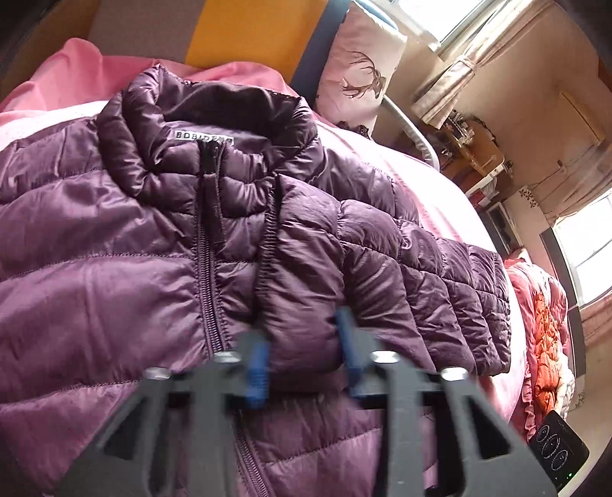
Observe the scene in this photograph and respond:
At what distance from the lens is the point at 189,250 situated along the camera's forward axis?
0.375ft

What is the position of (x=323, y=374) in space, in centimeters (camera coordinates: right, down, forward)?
(0.8, 5.8, 10.4)

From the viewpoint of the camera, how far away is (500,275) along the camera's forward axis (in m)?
0.208

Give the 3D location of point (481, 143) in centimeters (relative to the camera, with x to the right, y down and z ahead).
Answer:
(152.6, -98.7, 147.6)

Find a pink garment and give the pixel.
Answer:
[77, 72]

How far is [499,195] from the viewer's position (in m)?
1.970

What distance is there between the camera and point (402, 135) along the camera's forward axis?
62.32 inches

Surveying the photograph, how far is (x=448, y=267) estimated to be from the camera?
0.548ft

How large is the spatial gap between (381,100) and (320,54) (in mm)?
314

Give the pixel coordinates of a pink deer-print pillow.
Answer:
(359, 72)

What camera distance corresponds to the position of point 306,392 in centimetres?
10.3

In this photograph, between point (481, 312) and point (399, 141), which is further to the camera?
point (399, 141)

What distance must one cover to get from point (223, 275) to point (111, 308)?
6.1 cm

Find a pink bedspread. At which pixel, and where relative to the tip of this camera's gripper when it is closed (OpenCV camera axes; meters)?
(439, 190), offset (0.256, -0.161, 0.264)

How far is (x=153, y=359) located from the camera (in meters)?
0.080

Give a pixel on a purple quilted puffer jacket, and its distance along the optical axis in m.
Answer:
(114, 237), 0.089 m

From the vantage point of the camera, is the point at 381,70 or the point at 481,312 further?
the point at 381,70

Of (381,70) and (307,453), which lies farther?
(381,70)

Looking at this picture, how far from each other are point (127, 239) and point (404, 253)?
16.4 centimetres

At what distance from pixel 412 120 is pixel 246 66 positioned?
1365mm

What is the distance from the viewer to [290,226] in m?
0.117

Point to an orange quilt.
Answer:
[542,337]
